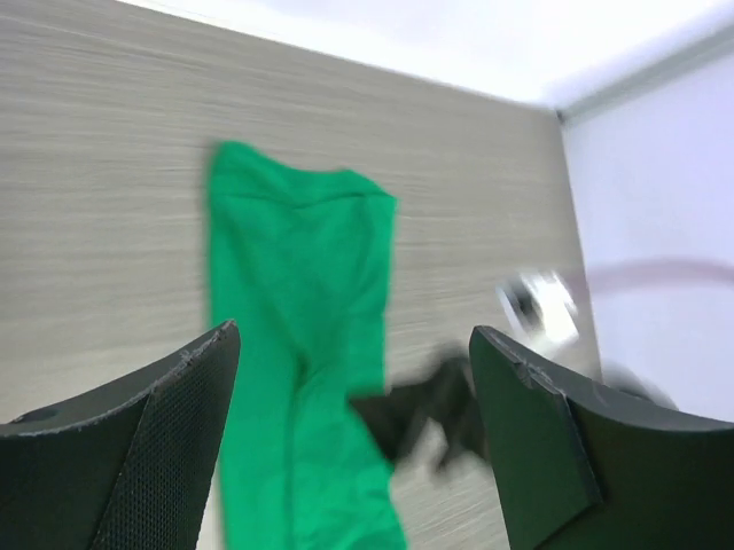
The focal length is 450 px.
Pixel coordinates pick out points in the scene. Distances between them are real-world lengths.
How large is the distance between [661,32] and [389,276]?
51.8 cm

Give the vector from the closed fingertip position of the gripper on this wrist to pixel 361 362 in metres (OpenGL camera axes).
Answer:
(-0.003, -0.075, -0.342)

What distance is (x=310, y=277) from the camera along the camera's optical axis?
0.47 m

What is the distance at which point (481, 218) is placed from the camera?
637 millimetres

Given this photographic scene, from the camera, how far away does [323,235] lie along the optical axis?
19.28 inches

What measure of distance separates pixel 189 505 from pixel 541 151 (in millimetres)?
768

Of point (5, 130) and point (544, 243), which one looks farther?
point (544, 243)

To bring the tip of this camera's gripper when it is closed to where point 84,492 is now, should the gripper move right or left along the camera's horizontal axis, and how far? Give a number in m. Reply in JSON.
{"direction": "left", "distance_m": 0.037}

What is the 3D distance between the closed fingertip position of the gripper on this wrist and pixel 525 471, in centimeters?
6.7

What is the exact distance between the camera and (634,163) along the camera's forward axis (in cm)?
72.8

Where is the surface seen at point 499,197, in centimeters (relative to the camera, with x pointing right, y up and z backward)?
(19.5, 11.8, -66.6)

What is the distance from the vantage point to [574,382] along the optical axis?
0.10m

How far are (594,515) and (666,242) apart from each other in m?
0.76

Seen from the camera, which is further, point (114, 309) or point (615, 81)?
point (615, 81)

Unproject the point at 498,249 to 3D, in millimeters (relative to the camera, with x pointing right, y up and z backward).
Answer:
(187, 41, -648)

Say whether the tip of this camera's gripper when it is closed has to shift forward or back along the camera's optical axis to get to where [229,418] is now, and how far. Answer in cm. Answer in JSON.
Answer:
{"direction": "forward", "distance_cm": 25.7}

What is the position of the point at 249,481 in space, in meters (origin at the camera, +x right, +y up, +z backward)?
(-0.108, -0.186, -0.407)

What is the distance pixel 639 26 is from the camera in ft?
1.95

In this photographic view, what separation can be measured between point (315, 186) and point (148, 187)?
0.552ft

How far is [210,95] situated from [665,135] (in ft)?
2.19

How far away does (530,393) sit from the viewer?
9.8 centimetres

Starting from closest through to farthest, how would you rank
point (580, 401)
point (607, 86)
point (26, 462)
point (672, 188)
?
point (26, 462) → point (580, 401) → point (672, 188) → point (607, 86)

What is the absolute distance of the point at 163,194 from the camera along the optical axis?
16.01 inches

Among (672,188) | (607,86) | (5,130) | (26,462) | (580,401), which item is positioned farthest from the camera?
(607,86)

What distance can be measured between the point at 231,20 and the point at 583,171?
62.7 centimetres

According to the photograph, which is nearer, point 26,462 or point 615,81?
point 26,462

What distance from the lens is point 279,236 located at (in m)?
0.46
